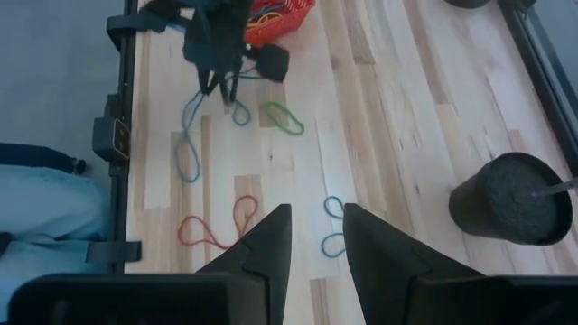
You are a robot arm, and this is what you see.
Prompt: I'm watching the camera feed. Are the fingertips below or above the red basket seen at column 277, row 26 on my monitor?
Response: Below.

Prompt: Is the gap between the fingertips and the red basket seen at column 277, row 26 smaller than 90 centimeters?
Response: Yep.

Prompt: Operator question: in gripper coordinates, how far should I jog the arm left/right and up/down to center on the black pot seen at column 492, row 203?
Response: 24.4 centimeters to the right and 12.0 centimeters down.

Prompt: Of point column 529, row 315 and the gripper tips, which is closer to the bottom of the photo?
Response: Point column 529, row 315.

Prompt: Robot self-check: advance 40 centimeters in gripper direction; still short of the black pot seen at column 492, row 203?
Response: Nope.

